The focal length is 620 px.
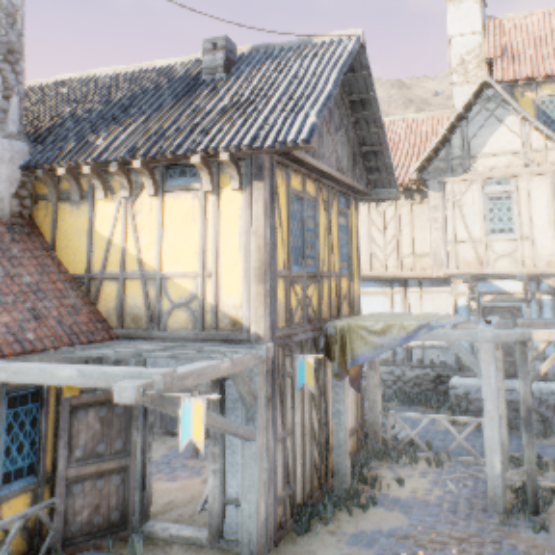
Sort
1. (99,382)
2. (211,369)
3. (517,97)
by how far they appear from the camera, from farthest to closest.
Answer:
(517,97)
(211,369)
(99,382)

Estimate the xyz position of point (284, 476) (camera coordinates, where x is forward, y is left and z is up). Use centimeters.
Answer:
(1035, -12, -300)

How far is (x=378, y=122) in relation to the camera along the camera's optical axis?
13.6m

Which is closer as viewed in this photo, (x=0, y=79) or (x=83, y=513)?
(x=83, y=513)

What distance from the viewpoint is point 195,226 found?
10132mm

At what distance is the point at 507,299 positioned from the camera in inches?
723

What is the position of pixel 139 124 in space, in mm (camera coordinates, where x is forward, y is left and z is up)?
(11004, 2508, 2830)

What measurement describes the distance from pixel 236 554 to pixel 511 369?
37.4 feet

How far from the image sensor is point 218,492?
9.92 metres

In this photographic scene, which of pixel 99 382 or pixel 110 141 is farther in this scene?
pixel 110 141

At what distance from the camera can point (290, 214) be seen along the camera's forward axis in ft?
34.6

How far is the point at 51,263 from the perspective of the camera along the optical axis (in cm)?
1080

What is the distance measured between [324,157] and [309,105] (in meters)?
2.14

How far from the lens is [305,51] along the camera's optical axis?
477 inches

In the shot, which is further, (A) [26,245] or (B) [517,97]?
(B) [517,97]

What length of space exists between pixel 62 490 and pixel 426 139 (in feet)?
54.2

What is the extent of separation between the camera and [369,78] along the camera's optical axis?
502 inches

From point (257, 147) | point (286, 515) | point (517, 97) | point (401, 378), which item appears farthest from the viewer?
point (401, 378)

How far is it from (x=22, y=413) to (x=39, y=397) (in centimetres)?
36

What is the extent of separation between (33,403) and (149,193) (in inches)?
140

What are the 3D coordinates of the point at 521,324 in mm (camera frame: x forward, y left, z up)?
(13427, -5231, -921)

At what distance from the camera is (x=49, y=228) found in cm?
1124

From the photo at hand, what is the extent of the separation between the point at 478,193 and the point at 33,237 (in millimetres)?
13014
